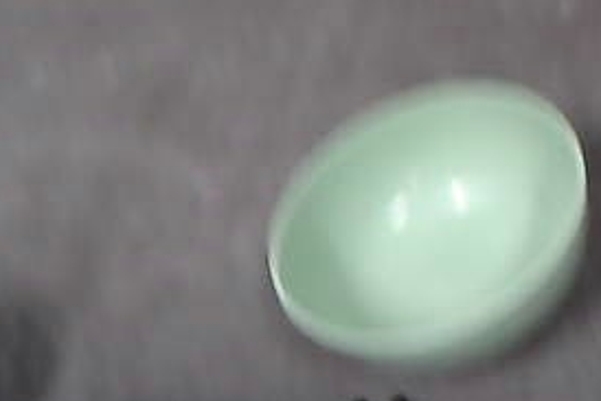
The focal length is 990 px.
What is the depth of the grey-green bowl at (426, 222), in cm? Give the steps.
Real size: about 13.3 cm
Opposite edges: (269, 249), (588, 204)
Size in pixels = sqrt((588 - 269)^2 + (249 - 204)^2) = 322 px
Depth = focal length * real size / size in pixels = 990 * 13.3 / 322 = 40.9 cm
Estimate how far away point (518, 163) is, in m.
0.410
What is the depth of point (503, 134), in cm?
41.4
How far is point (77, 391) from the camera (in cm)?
48.9
